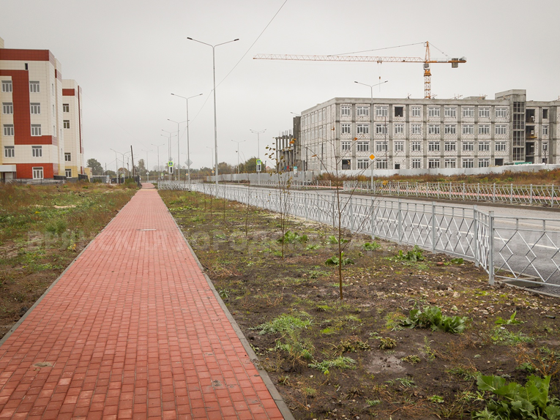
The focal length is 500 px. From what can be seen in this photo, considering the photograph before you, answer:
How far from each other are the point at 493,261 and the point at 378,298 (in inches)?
88.2

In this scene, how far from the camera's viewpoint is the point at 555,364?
453cm

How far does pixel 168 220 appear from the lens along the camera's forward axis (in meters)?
21.3

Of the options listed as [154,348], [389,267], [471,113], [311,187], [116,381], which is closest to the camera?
[116,381]

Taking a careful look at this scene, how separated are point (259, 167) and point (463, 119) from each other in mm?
30115

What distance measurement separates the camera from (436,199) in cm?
3313

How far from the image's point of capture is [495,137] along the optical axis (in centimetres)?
7089

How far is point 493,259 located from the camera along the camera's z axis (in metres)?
8.22

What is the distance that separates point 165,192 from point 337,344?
155 ft

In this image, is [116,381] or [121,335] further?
[121,335]

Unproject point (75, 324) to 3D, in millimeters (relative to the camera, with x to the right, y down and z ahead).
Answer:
(-2572, 1442, 6432)

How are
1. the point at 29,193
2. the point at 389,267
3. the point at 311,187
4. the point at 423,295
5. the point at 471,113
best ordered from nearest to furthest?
the point at 423,295 → the point at 389,267 → the point at 29,193 → the point at 311,187 → the point at 471,113

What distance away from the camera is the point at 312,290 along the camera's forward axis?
8.10 metres

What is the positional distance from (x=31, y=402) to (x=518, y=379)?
4.15m

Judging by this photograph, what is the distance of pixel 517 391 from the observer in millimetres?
3740

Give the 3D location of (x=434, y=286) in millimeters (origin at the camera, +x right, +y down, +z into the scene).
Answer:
(2502, 1240, 7924)

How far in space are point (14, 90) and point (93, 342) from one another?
6048 centimetres

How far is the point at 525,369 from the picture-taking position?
4467 millimetres

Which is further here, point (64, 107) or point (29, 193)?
point (64, 107)

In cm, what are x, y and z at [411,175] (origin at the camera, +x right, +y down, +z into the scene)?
(1654, -436, 6157)

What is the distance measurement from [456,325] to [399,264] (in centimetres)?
426

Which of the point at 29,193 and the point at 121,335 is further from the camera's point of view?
the point at 29,193

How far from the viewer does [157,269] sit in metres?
10.1
